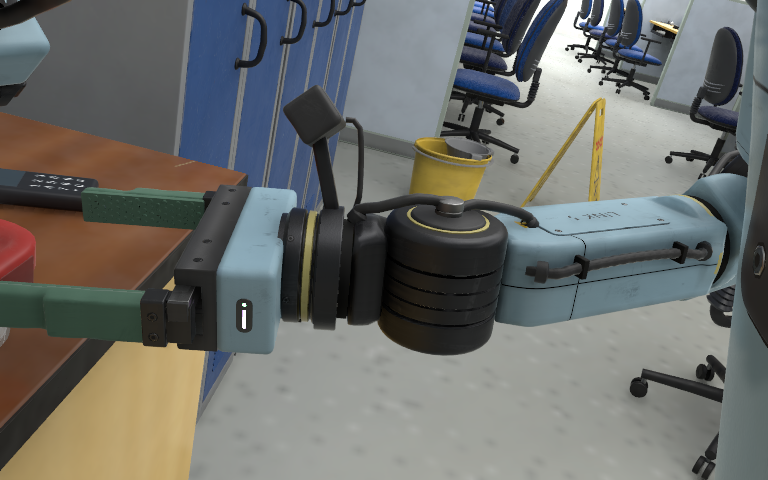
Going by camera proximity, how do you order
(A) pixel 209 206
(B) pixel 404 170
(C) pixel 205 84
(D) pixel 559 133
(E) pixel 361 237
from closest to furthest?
(E) pixel 361 237 < (A) pixel 209 206 < (C) pixel 205 84 < (B) pixel 404 170 < (D) pixel 559 133

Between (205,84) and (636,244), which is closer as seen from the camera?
(636,244)

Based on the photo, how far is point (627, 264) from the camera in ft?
1.35

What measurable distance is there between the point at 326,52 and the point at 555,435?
1.26 metres

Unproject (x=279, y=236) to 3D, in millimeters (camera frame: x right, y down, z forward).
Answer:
(-55, -2, 360)

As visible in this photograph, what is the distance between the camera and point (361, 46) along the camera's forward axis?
3562mm

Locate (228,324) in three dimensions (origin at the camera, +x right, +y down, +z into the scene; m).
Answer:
(-0.076, 0.041, 0.335)

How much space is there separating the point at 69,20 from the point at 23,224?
0.48 metres

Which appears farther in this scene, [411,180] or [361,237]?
[411,180]

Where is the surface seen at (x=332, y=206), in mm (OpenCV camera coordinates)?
(-28, -18, 373)

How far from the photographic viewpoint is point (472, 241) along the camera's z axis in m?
0.35

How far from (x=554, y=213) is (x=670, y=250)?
7.2 centimetres

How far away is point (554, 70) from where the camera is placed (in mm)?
8136

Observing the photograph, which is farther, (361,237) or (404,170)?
(404,170)

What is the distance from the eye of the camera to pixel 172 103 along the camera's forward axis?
94.1 centimetres

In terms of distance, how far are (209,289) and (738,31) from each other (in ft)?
25.72

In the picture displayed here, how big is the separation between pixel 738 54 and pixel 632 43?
3.07 meters

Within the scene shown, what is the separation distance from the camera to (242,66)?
3.789ft

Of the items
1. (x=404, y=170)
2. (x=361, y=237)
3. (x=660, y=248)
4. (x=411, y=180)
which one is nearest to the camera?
(x=361, y=237)

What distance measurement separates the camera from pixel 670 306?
276.8 centimetres

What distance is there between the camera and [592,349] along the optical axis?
2.31 meters

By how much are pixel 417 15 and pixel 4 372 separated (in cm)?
332.8

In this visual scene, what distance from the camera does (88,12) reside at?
0.91 meters
